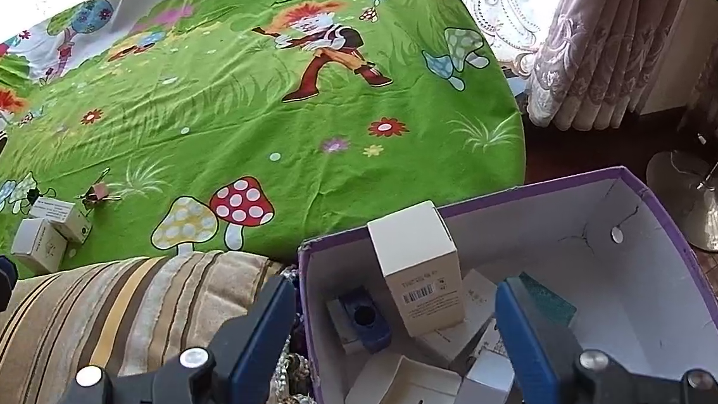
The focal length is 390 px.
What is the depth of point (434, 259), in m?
0.244
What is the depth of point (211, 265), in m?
0.230
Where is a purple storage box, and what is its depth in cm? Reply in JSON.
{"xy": [641, 295], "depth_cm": 31.7}
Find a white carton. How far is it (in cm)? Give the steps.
Location: (416, 252)
Opposite edges: (385, 281), (457, 257)
Size in the image = sqrt((457 - 385)^2 + (281 - 257)^2) = 76 px
True size: about 4.9 cm
Depth = focal length * true size / size in the image = 390 * 4.9 / 76 = 25.1 cm
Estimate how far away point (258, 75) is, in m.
0.429
